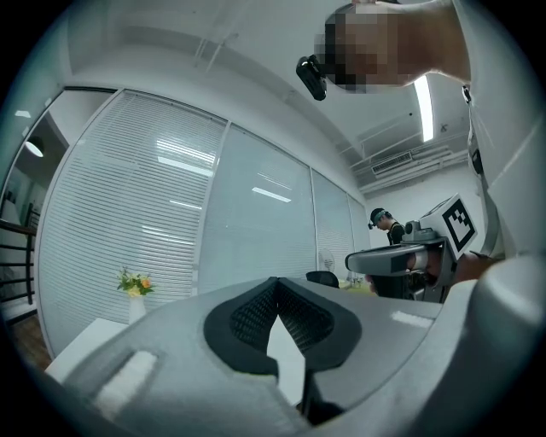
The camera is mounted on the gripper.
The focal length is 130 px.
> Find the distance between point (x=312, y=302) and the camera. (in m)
approximately 0.07 m
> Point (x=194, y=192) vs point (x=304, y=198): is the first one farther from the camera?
no
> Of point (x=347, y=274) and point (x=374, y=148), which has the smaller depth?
point (x=347, y=274)
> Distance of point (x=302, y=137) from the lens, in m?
approximately 1.67 m
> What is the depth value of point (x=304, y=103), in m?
approximately 1.74 m
